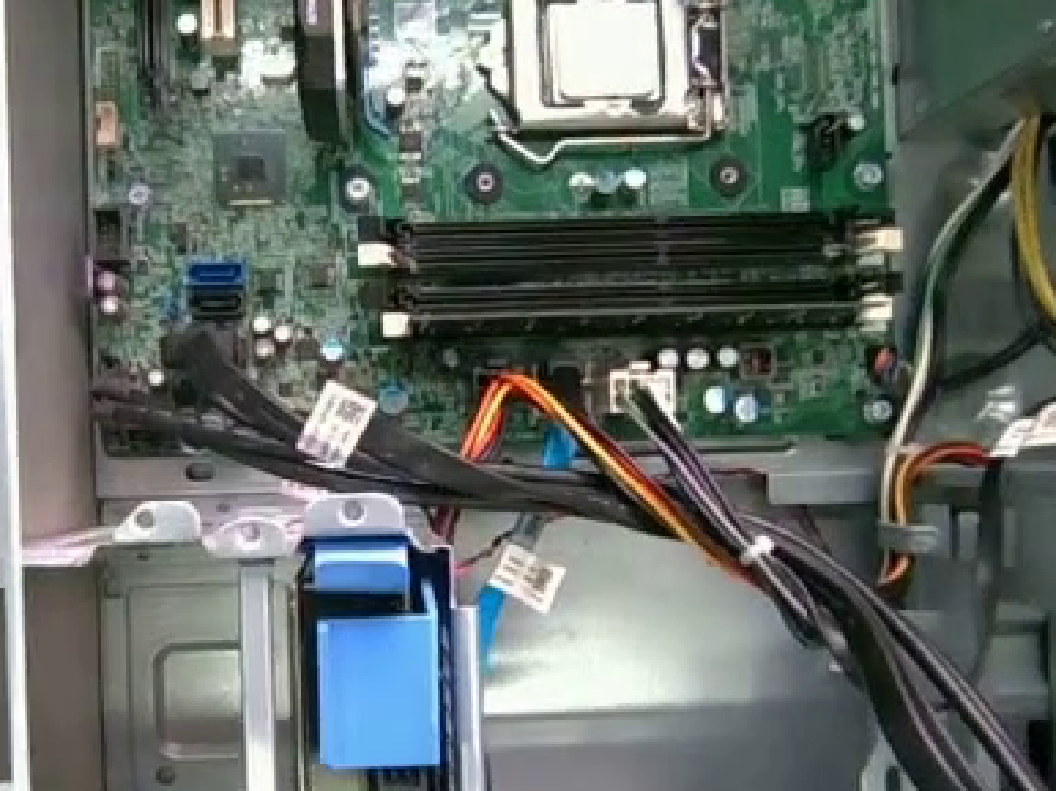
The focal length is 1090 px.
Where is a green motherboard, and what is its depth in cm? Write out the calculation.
Location: (274, 171)
Opposite edges: (94, 120), (885, 120)
Span in pixels = 885 - 94 = 791 px
Physical span ≈ 24.2 cm
Depth = focal length × physical span / span in pixels = 1090 × 24.2 / 791 = 33.3 cm
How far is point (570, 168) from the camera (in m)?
0.330
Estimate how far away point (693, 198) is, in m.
0.330
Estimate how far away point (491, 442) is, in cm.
28.7
